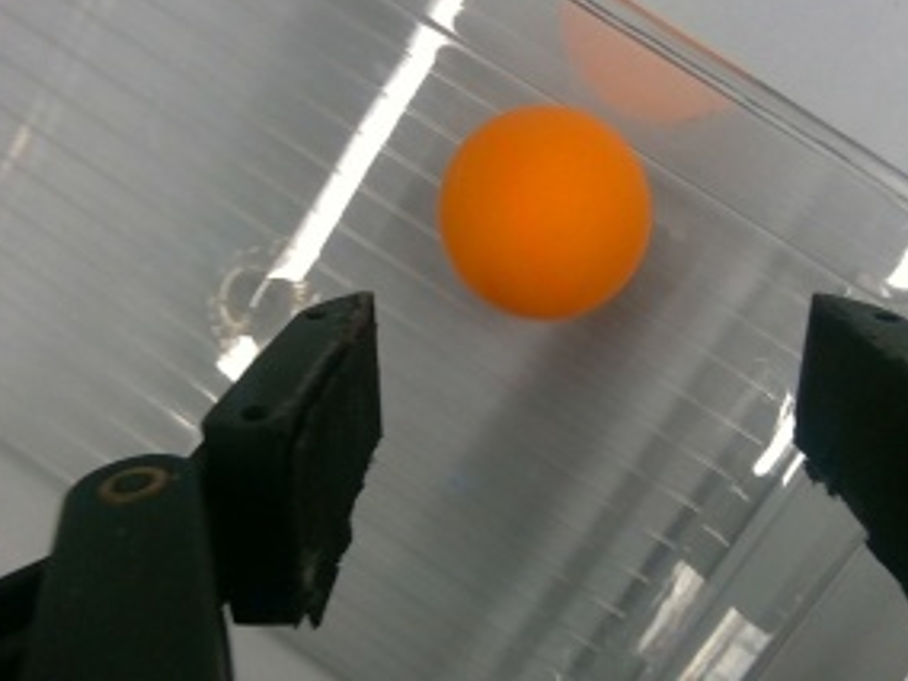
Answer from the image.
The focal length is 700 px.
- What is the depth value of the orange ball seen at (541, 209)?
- ~4.8 in
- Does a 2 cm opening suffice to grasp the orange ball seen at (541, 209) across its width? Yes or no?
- no
